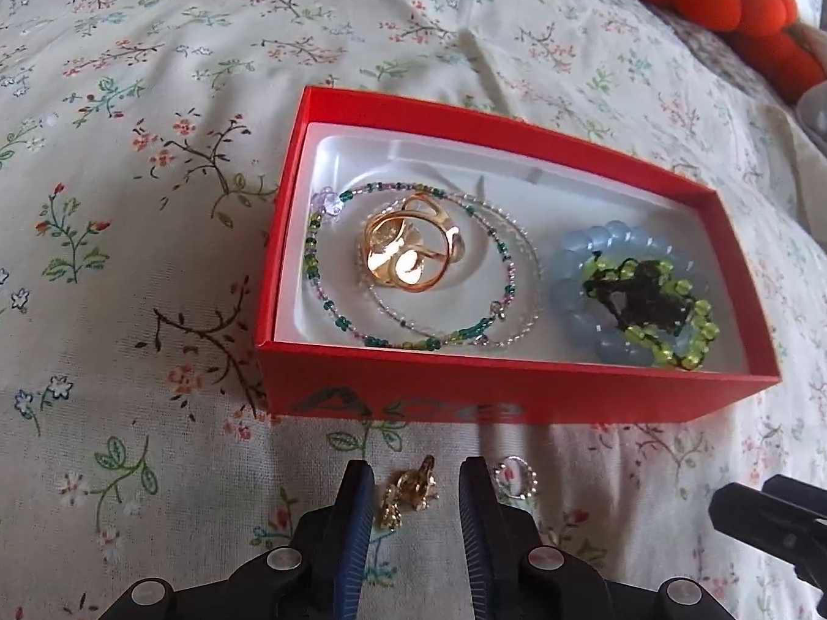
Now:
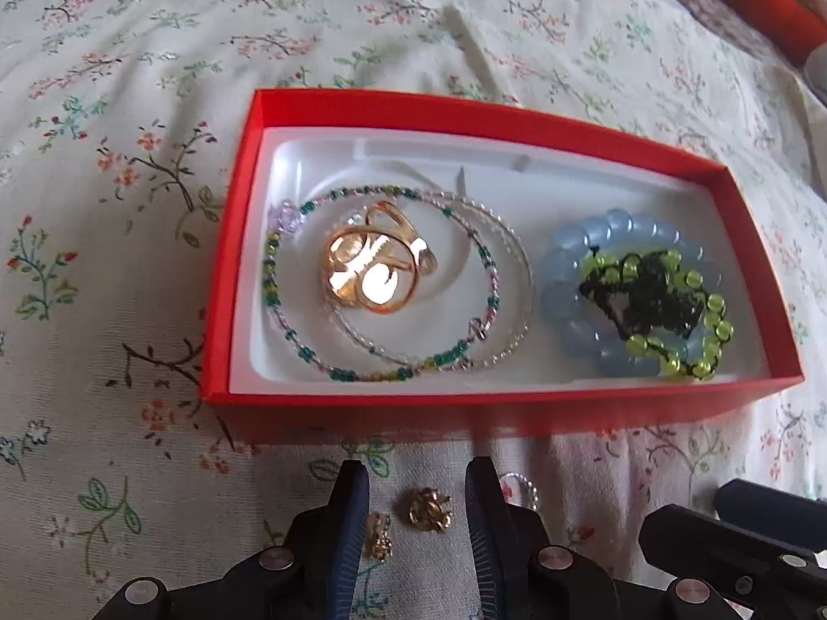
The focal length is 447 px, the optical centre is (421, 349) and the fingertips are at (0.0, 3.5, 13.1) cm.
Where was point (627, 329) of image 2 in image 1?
[625, 322]
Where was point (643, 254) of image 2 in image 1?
[640, 260]
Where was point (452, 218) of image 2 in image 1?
[474, 217]
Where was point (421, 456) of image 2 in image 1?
[432, 434]
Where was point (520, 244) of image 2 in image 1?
[532, 245]
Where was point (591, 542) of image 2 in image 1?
[585, 525]
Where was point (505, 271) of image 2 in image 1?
[519, 267]
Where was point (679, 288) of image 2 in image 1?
[669, 293]
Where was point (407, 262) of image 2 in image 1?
[435, 251]
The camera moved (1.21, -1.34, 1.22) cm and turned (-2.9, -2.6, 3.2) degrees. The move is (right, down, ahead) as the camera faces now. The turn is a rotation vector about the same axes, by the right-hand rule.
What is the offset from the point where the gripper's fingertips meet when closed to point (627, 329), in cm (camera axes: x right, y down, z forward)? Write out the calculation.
Match in image 1: (625, 322)
Lens distortion: small
With the camera's turn undone = (625, 322) rotated by (2.9, 2.6, -3.2) degrees = (649, 286)
Parallax in y = 286 - 329 = -43 px
Pixels from centre = 286 - 349 = -63 px
Depth = (focal length × move down - pixels from centre × move ahead) / parallax = (447 × (-1.34) - (-63) × 1.22) / (-43) = (-598.98 - (-76.86)) / (-43) = -522.12 / (-43) = 12.1 cm
Right of the camera ≈ 6.1 cm
Down from the camera ≈ -0.6 cm
Offset = (right, down, depth) - fingertips = (6.1, -0.6, 12.1) - (0.0, 3.5, 13.1) = (6.1, -4.1, -1.0) cm
Between the fingers? no
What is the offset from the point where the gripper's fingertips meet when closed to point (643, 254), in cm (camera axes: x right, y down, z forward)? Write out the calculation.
Match in image 1: (640, 260)
Lens distortion: too large to triangulate
Depth by eye ≈ 13.2 cm
Right of the camera ≈ 7.3 cm
Down from the camera ≈ -3.1 cm
Offset = (right, down, depth) - fingertips = (7.3, -3.1, 13.2) - (0.0, 3.5, 13.1) = (7.3, -6.6, 0.1) cm
Between the fingers? no
